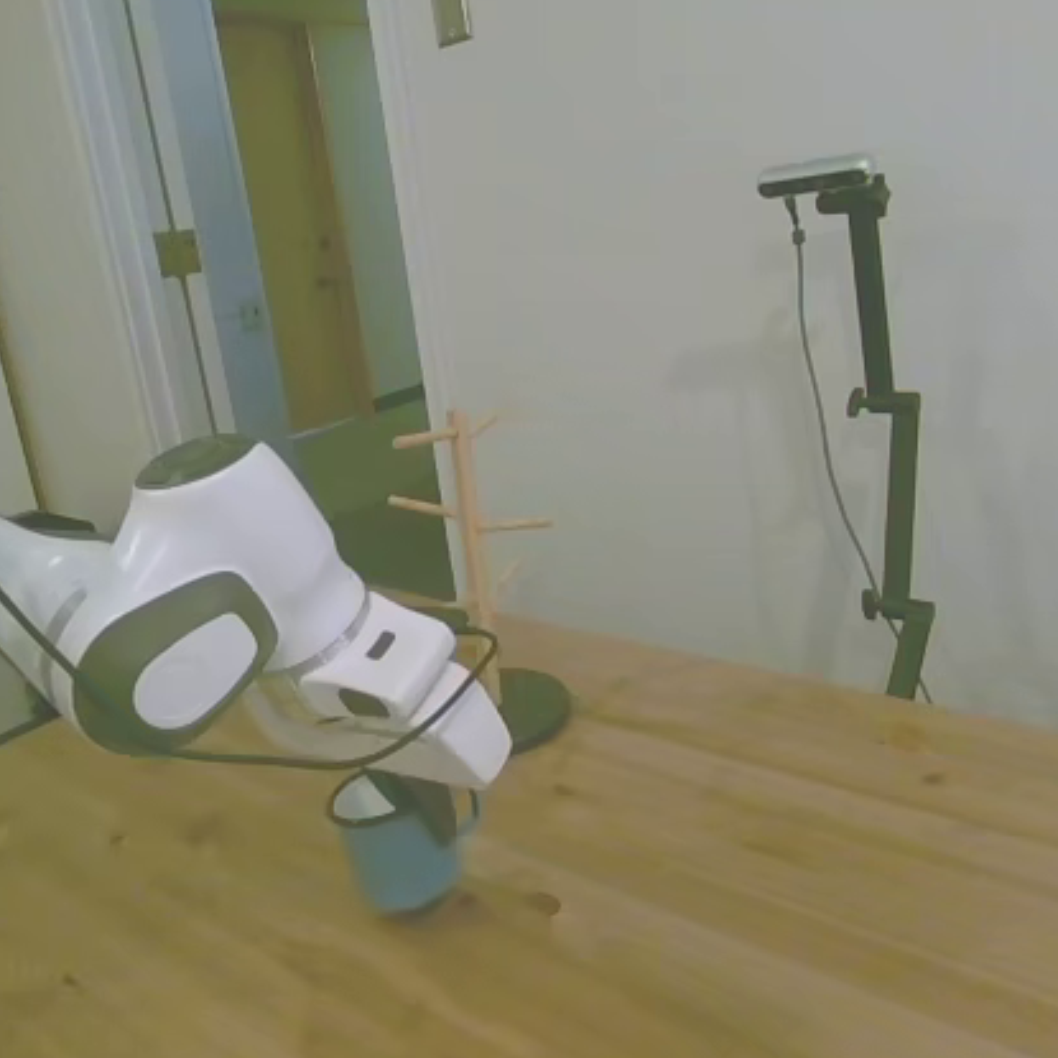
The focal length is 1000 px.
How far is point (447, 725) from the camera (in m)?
0.585
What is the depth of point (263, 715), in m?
0.701
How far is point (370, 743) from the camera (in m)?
0.646
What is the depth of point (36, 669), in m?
0.548
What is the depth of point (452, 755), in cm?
59.3
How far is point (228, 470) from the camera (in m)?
0.539
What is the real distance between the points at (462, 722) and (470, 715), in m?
0.008
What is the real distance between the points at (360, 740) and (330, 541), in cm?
14.8
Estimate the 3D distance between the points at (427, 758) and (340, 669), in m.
0.086
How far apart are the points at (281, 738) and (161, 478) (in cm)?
25.5
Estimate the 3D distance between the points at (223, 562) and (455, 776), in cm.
20.0
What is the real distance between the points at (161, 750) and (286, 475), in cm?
16.1
